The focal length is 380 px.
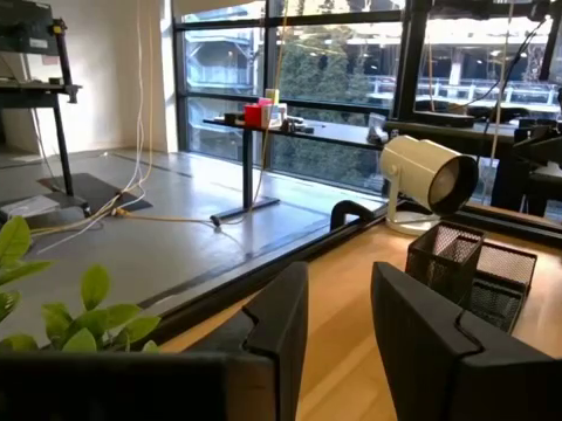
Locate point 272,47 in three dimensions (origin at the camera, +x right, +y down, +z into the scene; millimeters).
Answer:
(-83, -1659, 3873)

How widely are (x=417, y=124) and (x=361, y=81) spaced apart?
2.49 meters

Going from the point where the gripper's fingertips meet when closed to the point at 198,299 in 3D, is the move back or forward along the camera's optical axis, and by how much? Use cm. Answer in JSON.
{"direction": "forward", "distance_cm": 30.6}

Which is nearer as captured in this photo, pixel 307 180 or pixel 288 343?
pixel 288 343

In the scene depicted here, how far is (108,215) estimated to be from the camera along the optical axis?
3078 mm

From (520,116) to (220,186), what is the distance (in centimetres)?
308.8

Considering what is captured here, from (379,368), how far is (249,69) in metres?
4.16

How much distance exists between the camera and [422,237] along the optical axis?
37.5 centimetres

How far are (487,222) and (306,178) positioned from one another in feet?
11.13

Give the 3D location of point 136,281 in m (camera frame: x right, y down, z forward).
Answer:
(-0.804, 0.396, 2.166)

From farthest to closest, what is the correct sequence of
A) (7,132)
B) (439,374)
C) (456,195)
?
(7,132) → (456,195) → (439,374)

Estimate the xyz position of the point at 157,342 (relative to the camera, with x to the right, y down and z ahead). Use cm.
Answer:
(-11.6, 12.4, 36.3)

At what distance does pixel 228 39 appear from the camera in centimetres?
419.7

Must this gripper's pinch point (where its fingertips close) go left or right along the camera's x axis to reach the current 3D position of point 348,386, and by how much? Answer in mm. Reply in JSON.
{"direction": "right", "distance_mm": 41}

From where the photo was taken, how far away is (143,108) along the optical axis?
187.92 inches

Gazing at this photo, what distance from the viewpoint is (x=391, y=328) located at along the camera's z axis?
0.283 ft

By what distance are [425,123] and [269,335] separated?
1201 millimetres

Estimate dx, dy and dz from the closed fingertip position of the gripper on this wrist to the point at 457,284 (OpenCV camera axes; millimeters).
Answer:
(146, 49, 232)

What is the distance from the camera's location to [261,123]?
2512mm

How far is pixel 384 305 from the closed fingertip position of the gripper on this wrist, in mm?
20

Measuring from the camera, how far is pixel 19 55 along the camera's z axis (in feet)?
9.01

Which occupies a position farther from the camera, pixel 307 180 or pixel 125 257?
pixel 307 180

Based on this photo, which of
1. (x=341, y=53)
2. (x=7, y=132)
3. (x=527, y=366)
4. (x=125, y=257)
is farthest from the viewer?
(x=7, y=132)

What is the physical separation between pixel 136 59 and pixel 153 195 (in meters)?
1.96

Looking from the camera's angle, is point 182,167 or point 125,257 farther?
point 182,167

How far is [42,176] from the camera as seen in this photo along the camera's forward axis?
3.79m

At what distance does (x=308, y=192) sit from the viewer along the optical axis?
3858 mm
